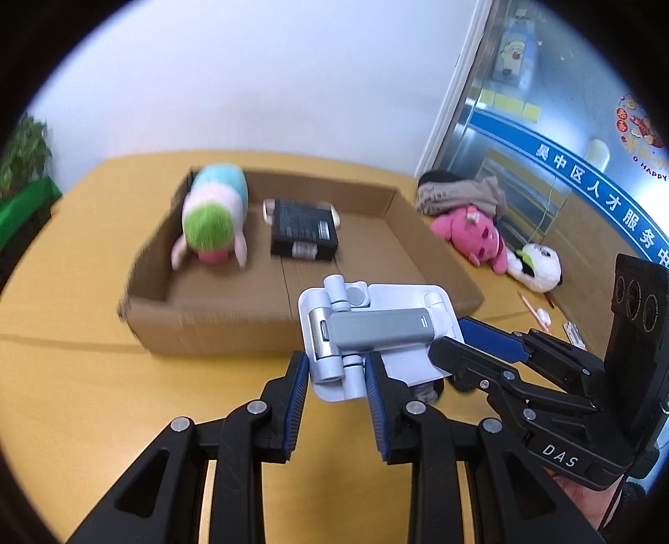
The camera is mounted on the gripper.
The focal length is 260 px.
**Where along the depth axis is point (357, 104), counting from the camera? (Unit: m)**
0.752

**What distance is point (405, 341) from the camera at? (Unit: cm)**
13.1

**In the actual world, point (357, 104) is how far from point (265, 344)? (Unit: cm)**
89.6

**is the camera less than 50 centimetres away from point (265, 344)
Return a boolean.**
True

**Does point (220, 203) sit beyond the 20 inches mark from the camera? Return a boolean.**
False

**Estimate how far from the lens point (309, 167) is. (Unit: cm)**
75.6

